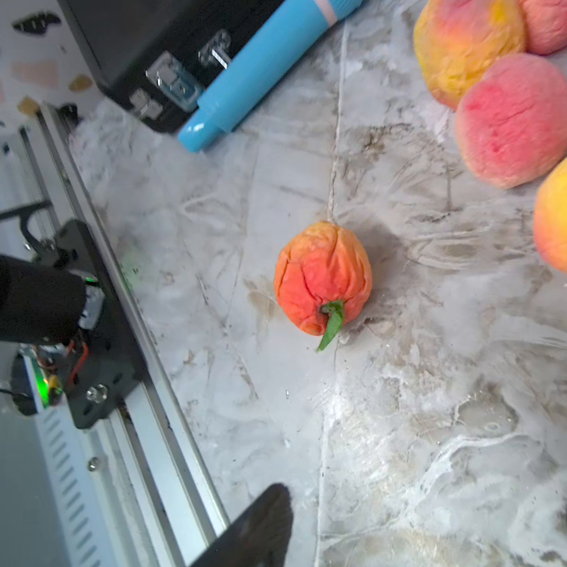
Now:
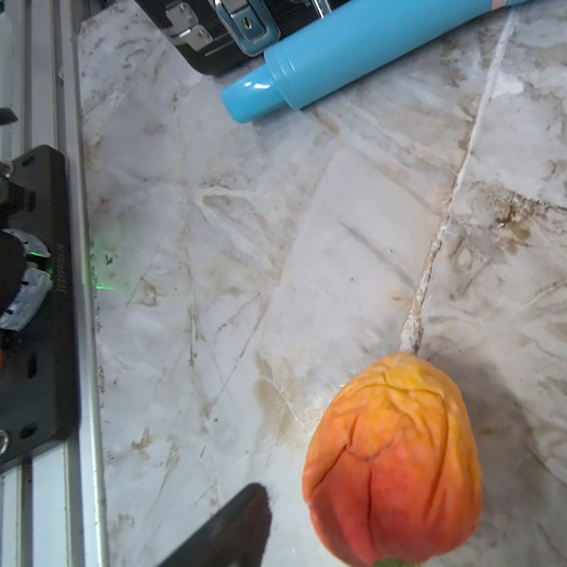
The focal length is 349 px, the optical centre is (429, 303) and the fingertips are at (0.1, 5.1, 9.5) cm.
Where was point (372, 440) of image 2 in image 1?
[299, 252]
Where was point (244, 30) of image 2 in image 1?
[181, 94]
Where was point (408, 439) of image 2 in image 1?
[316, 243]
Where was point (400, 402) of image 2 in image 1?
[310, 232]
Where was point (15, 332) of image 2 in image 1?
[90, 330]
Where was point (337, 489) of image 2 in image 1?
[288, 280]
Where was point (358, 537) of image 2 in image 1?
[303, 294]
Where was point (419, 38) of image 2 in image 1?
[292, 58]
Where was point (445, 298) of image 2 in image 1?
[345, 201]
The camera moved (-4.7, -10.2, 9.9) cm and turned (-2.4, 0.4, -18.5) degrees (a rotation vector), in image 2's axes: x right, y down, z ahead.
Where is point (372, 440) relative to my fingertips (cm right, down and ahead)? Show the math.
In image 1: (299, 252)
Lens distortion: small
With the camera's turn undone = (299, 252) rotated by (2.4, -0.4, 18.5) degrees = (321, 197)
Parallax in y = 197 − 440 = -243 px
Pixels from centre = 197 − 303 = -106 px
Depth = (focal length × move down − pixels from centre × move ahead) ÷ parallax = (349 × (-10.2) − (-106) × 9.9) ÷ (-243) = (-3559.8 − (-1049.4)) ÷ (-243) = -2510.4 ÷ (-243) = 10.3 cm
Right of the camera ≈ -1.7 cm
Down from the camera ≈ 3.8 cm
From the fingertips = (right, down, depth) − fingertips = (-1.7, 3.8, 10.3) − (0.1, 5.1, 9.5) = (-1.8, -1.3, 0.8) cm
Would the fingertips close on that exact spot? maybe
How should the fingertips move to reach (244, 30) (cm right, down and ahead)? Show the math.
In image 1: (181, 94)
Lens distortion: small, but non-square pixels can throw off triangulation
Depth ≈ 21.6 cm
Right of the camera ≈ -11.5 cm
Down from the camera ≈ -15.8 cm
From the fingertips = (right, down, depth) − fingertips = (-11.5, -15.8, 21.6) − (0.1, 5.1, 9.5) = (-11.6, -20.9, 12.1) cm
Would the fingertips close on that exact spot? no
